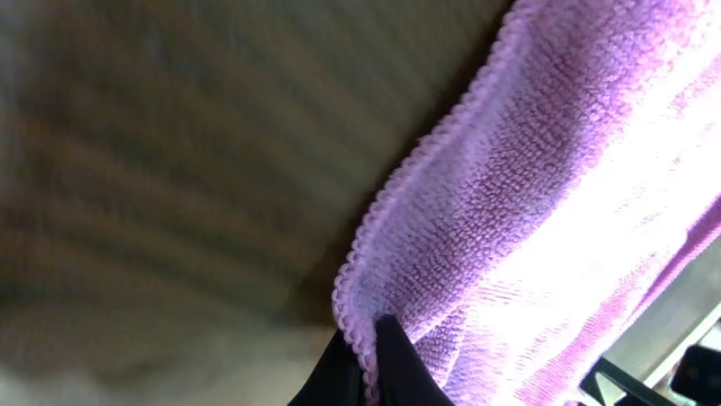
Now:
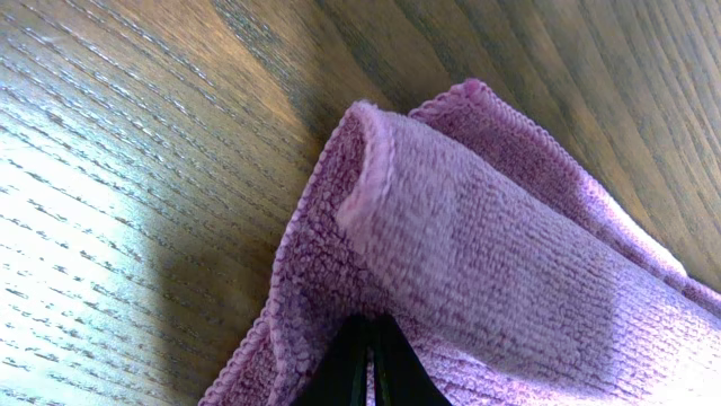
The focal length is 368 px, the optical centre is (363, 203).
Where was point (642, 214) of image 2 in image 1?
out of view
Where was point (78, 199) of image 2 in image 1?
out of view
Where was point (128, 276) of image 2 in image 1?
out of view
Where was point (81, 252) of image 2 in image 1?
out of view
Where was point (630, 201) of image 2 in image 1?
out of view
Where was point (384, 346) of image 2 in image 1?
on the gripper
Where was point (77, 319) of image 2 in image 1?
out of view
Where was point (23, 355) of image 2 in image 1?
out of view
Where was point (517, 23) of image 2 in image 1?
out of view
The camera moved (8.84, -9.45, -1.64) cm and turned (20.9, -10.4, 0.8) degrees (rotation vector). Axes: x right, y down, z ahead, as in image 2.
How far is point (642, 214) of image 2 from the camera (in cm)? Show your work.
In image 1: out of view, so can't triangulate
Depth by eye ≈ 13.4 cm
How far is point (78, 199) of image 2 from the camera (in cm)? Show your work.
In image 1: out of view, so can't triangulate
Depth by eye ≈ 6.9 cm
